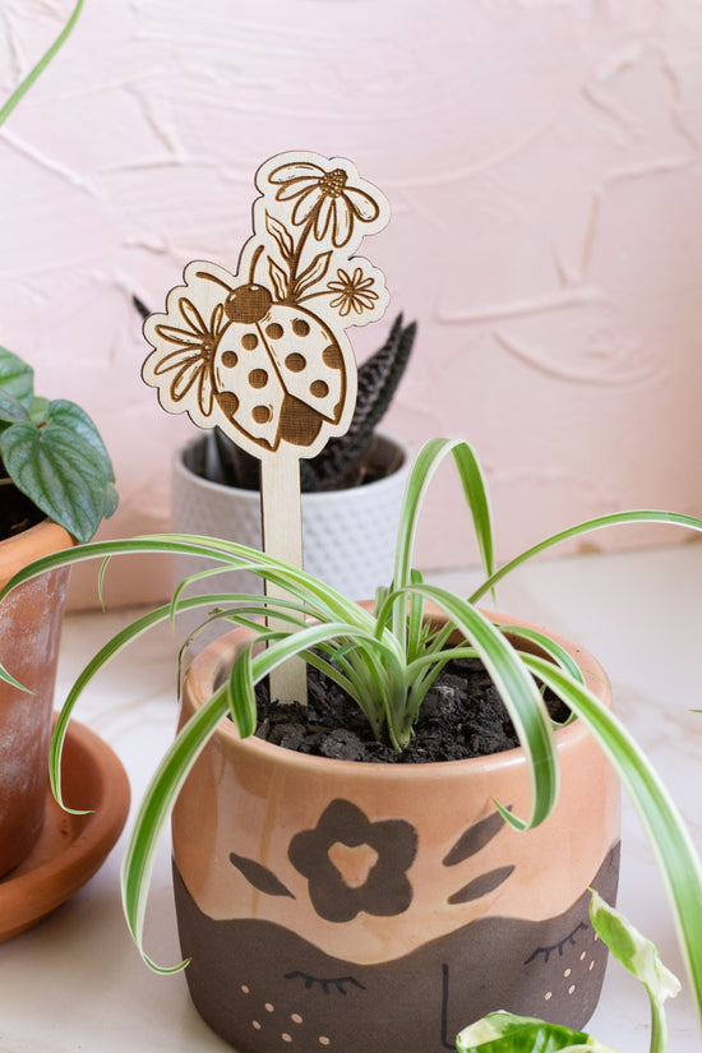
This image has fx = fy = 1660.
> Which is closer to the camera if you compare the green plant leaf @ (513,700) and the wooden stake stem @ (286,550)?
the green plant leaf
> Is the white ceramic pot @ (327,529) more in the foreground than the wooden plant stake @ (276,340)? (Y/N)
N
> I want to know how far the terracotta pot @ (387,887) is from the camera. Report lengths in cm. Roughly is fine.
around 41 cm
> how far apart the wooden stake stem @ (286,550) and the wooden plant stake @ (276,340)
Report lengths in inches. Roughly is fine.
around 2 in
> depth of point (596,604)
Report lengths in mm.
around 744 mm
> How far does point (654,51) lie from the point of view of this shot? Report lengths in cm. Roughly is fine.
around 73 cm
